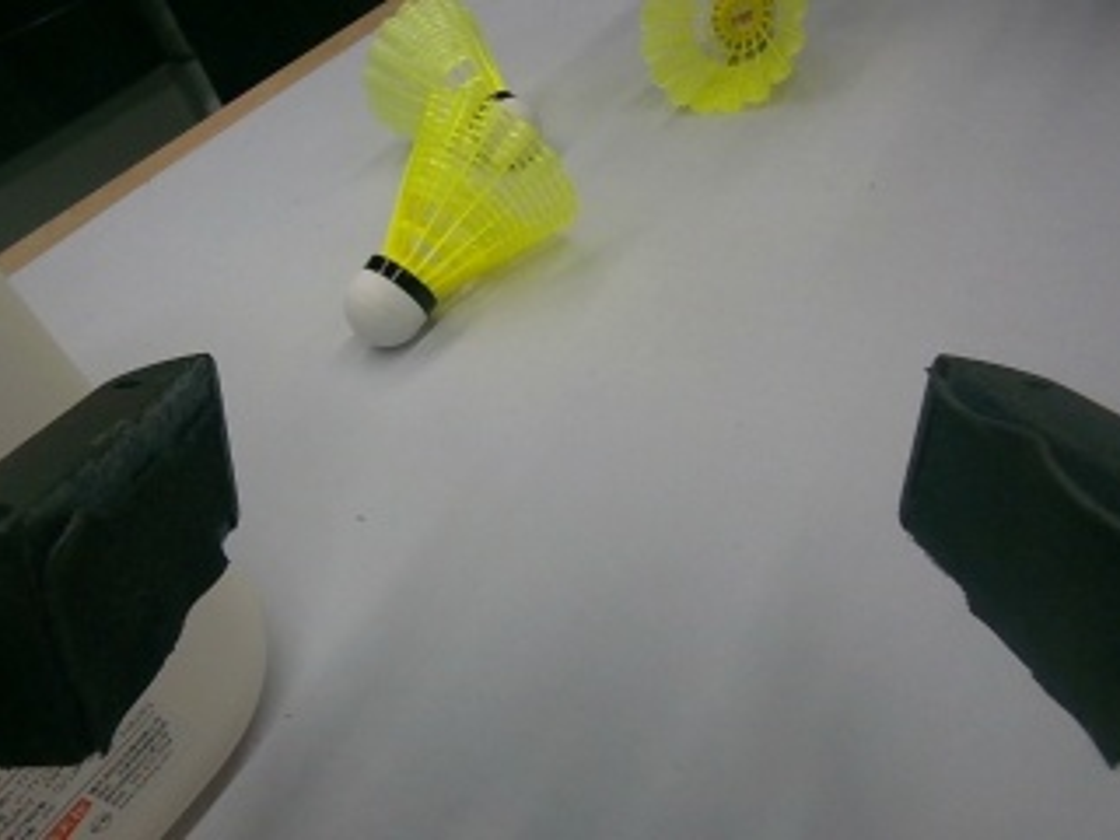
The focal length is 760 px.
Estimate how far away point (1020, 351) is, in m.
0.190
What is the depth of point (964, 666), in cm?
14.0
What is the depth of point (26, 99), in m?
1.519
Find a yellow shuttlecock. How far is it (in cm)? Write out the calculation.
Position in the image: (722, 43)
Edge pixels: (645, 56), (792, 56)
Apparent size = 792 - 645 = 147 px
Actual size ≈ 5.9 cm
Distance = focal length * actual size / apparent size = 760 * 5.9 / 147 = 30.5 cm
